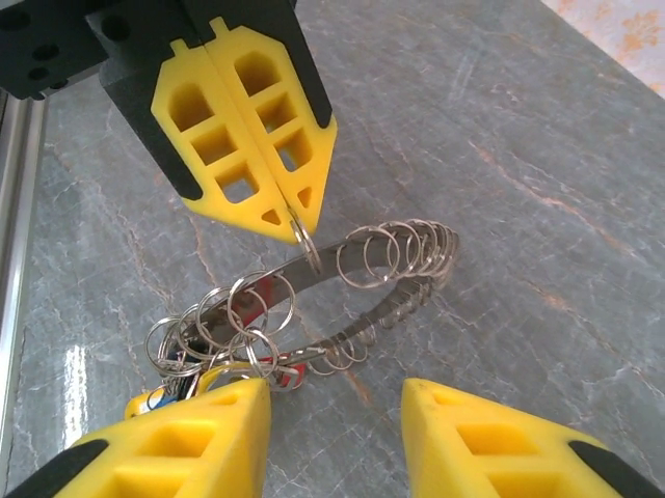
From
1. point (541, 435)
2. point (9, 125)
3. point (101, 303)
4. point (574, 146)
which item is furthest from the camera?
point (574, 146)

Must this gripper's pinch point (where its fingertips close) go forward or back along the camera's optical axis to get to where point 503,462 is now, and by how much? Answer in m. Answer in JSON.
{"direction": "back", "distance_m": 0.034}

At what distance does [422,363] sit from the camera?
0.873ft

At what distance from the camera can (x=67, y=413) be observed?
0.223 metres

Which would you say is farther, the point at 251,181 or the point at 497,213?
the point at 497,213

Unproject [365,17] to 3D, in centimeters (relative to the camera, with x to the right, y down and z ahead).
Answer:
(3.9, -31.3, 55.2)

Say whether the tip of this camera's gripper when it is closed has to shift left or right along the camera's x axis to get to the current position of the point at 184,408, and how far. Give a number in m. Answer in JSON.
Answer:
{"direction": "left", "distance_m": 0.029}

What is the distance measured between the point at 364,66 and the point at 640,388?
406mm

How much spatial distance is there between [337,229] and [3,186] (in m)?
0.257

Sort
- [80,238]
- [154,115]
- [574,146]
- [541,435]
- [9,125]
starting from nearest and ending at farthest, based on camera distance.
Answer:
[541,435] < [154,115] < [80,238] < [9,125] < [574,146]

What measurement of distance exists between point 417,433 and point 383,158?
325mm

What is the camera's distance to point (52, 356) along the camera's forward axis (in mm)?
239

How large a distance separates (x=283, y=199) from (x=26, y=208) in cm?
27.9

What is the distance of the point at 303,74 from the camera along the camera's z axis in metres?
0.114

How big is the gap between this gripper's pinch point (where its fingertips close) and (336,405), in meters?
0.162

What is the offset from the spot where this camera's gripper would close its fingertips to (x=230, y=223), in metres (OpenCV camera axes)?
(-0.031, -0.042, 0.025)

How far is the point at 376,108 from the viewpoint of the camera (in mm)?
428

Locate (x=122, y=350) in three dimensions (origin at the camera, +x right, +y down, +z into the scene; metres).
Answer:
(-0.131, 0.064, 0.247)

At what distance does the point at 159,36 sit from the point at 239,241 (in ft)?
0.702

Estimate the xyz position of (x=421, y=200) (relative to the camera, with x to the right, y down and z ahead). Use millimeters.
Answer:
(74, -39, 355)

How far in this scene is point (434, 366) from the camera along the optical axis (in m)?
0.266

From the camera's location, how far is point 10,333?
9.65 inches

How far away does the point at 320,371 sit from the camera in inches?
10.01

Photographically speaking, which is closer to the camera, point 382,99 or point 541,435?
point 541,435

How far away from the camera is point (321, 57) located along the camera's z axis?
1.555 ft

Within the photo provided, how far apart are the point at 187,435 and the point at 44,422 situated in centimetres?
20.7

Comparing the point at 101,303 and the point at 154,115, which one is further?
the point at 101,303
